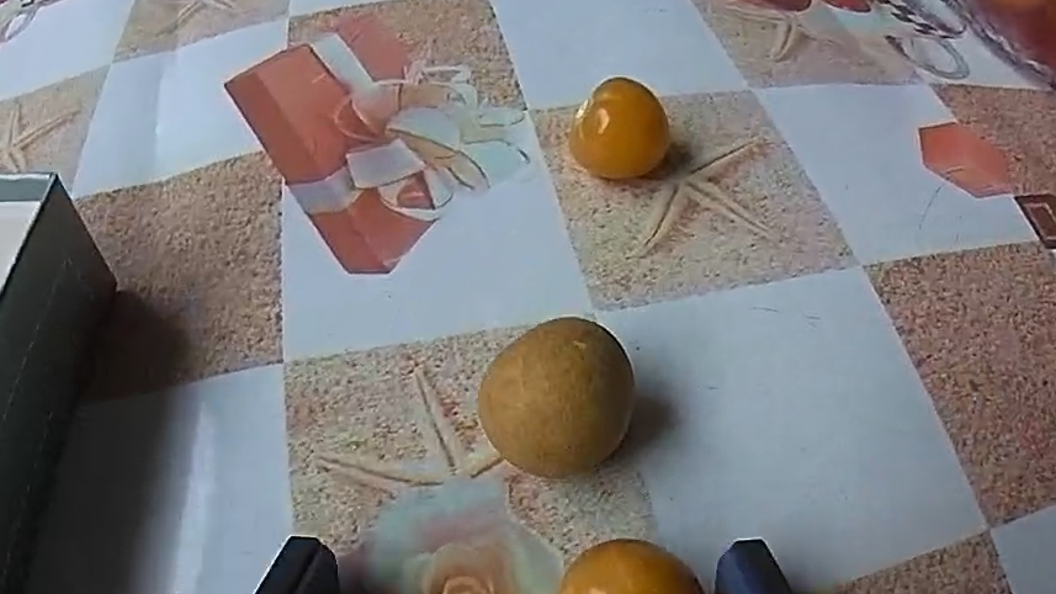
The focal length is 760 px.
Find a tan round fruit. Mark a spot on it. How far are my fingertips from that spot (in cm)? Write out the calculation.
Where the fingertips would meet: pixel (524, 555), depth ≈ 13.1 cm
Tan round fruit: pixel (555, 401), depth ≈ 12.0 cm
Ahead = object depth - fingertip depth = 12.0 - 13.1 = -1.1 cm
Right of the fingertips ≈ 0.5 cm
Down from the fingertips ≈ -2.8 cm
Total distance = sqrt(ahead^2 + right^2 + down^2) = sqrt((-1.1)^2 + 0.5^2 + (-2.8)^2) = 3.0 cm
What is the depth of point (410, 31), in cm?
21.1
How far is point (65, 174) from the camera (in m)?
0.181
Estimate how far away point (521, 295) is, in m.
0.157
